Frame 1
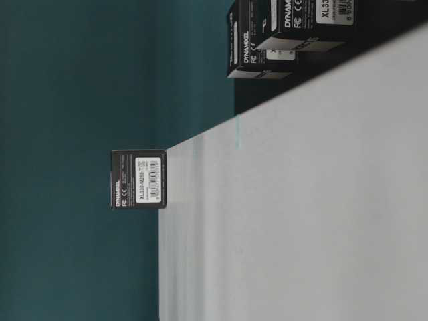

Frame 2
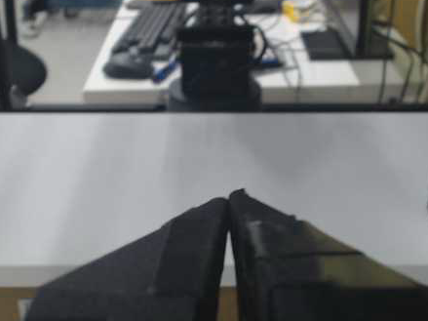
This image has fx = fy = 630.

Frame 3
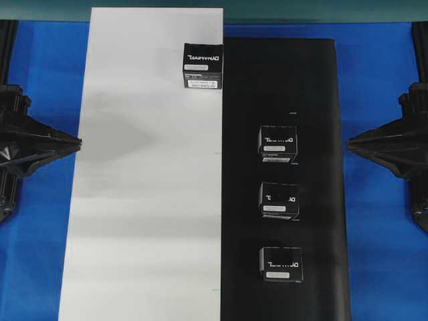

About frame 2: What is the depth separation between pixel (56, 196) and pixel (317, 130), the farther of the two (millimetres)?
93 millimeters, approximately.
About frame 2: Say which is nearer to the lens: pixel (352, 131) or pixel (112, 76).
That would be pixel (352, 131).
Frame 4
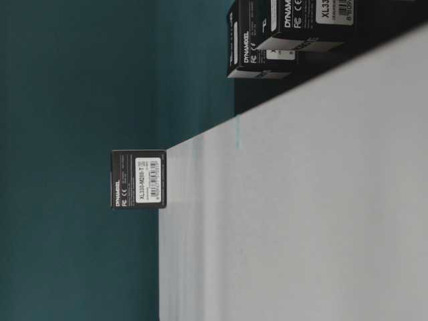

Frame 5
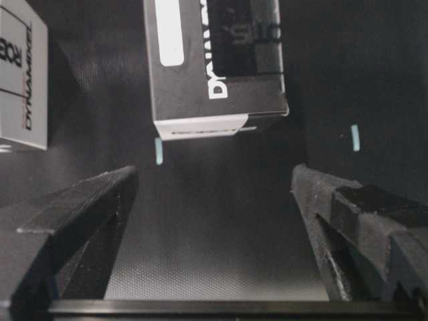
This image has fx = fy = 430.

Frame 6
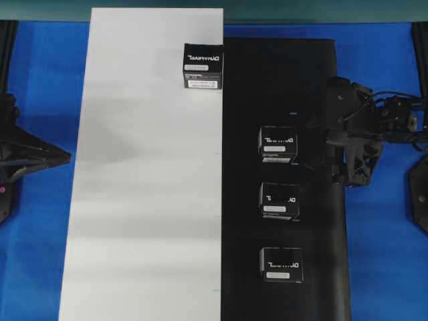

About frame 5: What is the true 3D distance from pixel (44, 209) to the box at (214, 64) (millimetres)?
That's roughly 87 millimeters.
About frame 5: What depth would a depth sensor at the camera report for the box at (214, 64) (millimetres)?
Its depth is about 162 millimeters.
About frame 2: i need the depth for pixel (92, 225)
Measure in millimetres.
405 millimeters or so.
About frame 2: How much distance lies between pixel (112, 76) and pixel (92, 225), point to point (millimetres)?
Around 778 millimeters.
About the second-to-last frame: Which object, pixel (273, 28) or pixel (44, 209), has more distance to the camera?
It's pixel (273, 28).
